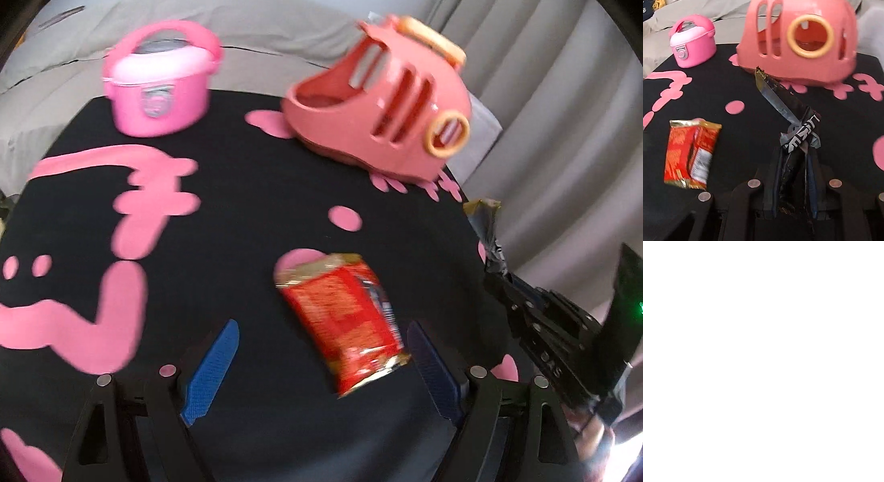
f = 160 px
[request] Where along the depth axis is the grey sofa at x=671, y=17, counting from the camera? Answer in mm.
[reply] 1288 millimetres
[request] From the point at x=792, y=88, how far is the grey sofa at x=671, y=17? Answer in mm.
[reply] 1812 millimetres
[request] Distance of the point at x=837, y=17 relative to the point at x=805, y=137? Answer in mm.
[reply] 155 millimetres
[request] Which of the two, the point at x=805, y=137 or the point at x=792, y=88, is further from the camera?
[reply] The point at x=792, y=88
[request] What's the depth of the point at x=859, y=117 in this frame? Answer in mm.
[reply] 189 millimetres
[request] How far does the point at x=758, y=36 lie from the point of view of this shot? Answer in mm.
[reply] 209 millimetres
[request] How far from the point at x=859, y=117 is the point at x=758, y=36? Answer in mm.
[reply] 178 millimetres
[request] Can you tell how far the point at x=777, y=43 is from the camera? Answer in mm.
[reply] 206 millimetres
